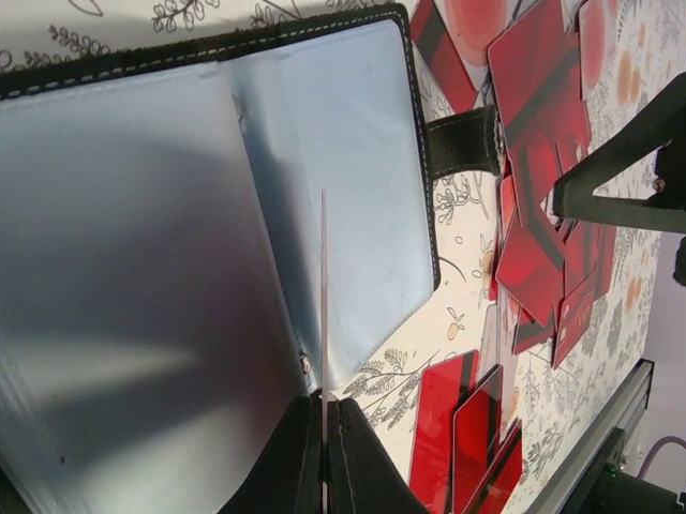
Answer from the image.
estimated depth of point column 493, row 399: 25.5 centimeters
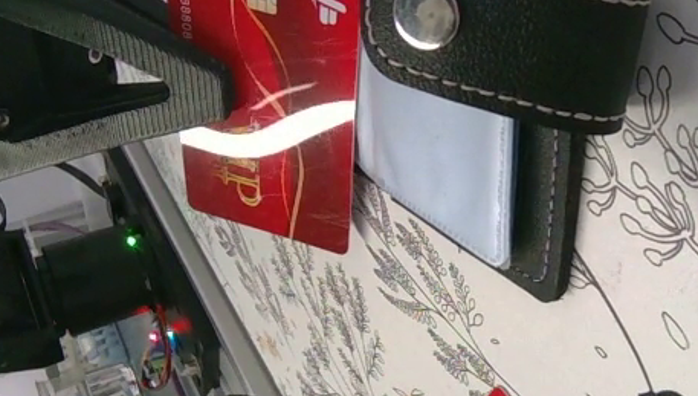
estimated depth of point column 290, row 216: 19.1 centimeters
